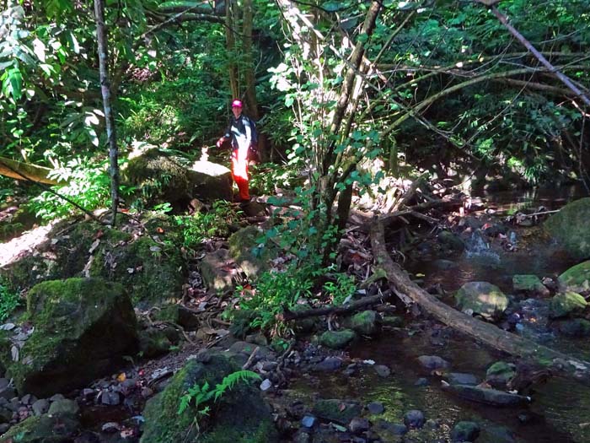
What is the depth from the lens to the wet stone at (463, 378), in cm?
450.4
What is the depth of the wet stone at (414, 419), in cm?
390.0
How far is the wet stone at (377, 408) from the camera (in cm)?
412.1
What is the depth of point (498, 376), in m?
4.422
